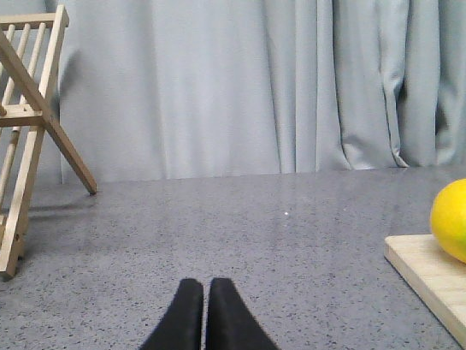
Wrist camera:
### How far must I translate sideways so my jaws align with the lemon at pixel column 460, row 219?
right by 18.9 centimetres

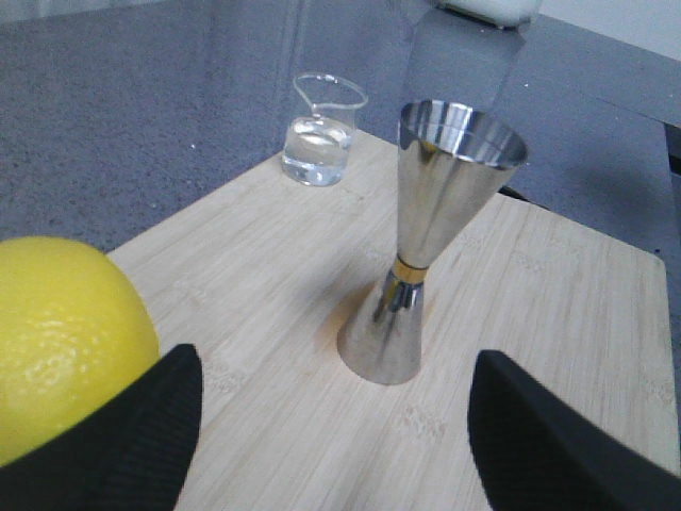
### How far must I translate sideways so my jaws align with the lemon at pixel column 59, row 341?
left by 7.9 centimetres

